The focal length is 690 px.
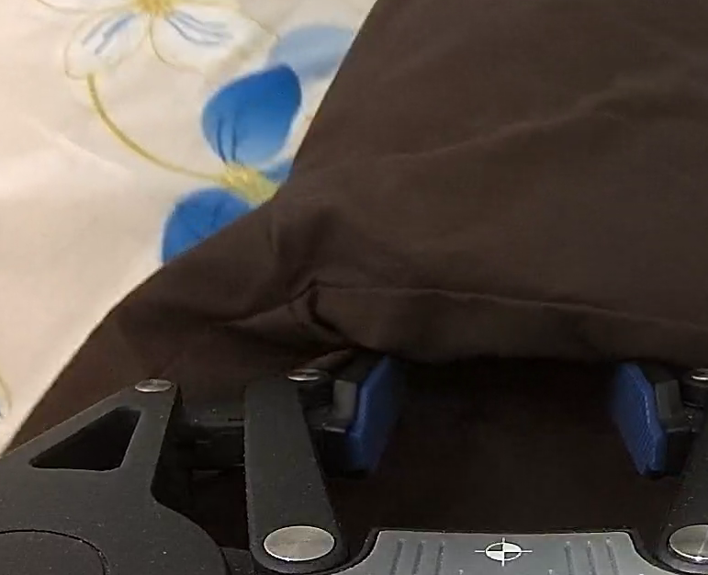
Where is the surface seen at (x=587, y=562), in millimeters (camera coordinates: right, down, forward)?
(21, 28, 60)

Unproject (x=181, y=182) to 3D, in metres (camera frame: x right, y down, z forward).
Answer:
(-0.055, -0.031, 0.208)

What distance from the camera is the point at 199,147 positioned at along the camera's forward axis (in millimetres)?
217

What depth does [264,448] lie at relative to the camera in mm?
86

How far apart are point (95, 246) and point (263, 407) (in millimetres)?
114

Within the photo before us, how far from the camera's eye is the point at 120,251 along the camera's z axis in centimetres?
18.9

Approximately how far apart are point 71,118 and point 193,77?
4.8 centimetres

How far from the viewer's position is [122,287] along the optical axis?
183mm

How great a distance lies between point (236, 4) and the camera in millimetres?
264

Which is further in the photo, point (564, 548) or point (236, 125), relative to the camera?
point (236, 125)

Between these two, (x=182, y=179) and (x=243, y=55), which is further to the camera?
(x=243, y=55)

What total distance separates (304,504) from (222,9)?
0.235m

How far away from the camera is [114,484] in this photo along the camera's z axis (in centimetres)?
7.6

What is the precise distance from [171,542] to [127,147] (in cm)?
16.9

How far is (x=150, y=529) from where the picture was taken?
0.069 metres

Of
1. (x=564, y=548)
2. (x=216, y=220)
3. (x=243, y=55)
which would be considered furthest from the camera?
(x=243, y=55)

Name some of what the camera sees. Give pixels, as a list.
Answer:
- big brown garment (682, 140)

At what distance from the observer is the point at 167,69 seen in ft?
0.770
